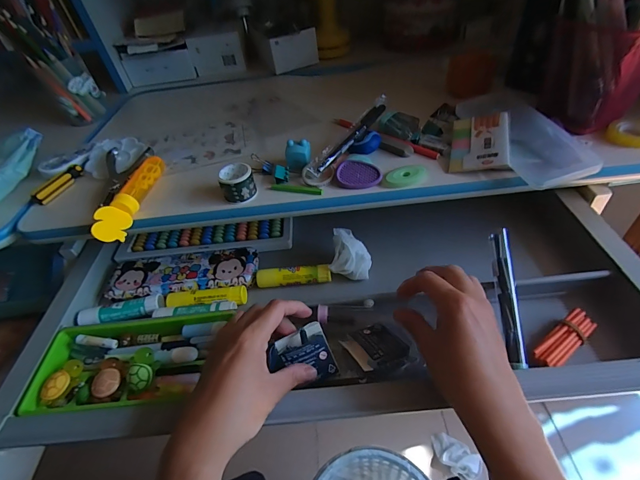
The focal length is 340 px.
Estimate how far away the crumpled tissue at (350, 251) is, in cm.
42.1
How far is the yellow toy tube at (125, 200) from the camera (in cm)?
38.0
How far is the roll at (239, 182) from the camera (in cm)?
37.2
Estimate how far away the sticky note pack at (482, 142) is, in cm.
37.3
